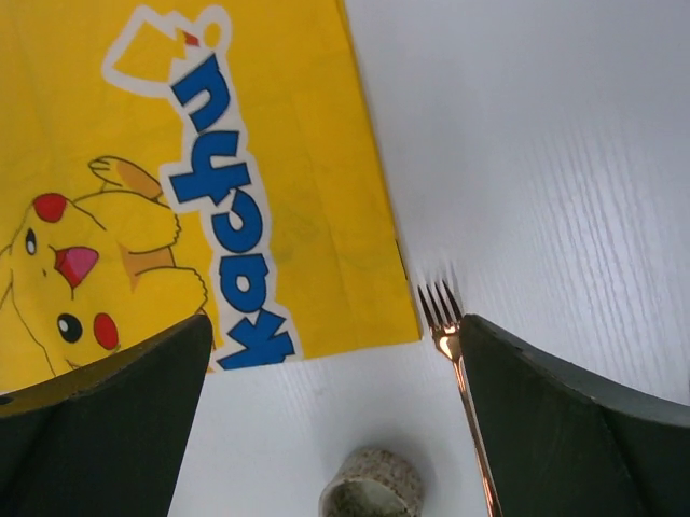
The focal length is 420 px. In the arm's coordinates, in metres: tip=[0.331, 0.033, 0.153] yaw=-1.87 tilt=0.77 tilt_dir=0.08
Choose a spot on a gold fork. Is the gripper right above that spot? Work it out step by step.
Gold fork: at (444, 320)
Going straight down, the gripper lands at: (409, 260)
Error right in the image ≈ 0.025 m
Error up in the image ≈ -0.039 m
Image right, in the arm's axes = (cos(yaw), sin(yaw)) = (cos(-1.87), sin(-1.87)) = (-0.295, -0.956)
Image up, in the arm's axes = (-sin(yaw), cos(yaw)) = (0.956, -0.295)
Move = error right * image right + error up * image up = 0.025 * (-0.295, -0.956) + (-0.039) * (0.956, -0.295) = (-0.045, -0.012) m
New position = tip + move = (0.331, 0.033) + (-0.045, -0.012) = (0.286, 0.021) m
Length of the move = sqrt((-0.045)^2 + (-0.012)^2) = 0.047 m
Lined up (within 0.02 m)? 0.047 >= 0.02, so no
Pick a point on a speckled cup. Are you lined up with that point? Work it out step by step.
Speckled cup: at (353, 495)
Going straight down, the gripper lands at: (409, 260)
Error right in the image ≈ -0.037 m
Error up in the image ≈ -0.186 m
Image right, in the arm's axes = (cos(yaw), sin(yaw)) = (cos(-1.87), sin(-1.87)) = (-0.295, -0.956)
Image up, in the arm's axes = (-sin(yaw), cos(yaw)) = (0.956, -0.295)
Move = error right * image right + error up * image up = -0.037 * (-0.295, -0.956) + (-0.186) * (0.956, -0.295) = (-0.167, 0.090) m
New position = tip + move = (0.331, 0.033) + (-0.167, 0.090) = (0.164, 0.123) m
Length of the move = sqrt((-0.167)^2 + 0.090^2) = 0.190 m
Lined up (within 0.02 m)? 0.190 >= 0.02, so no
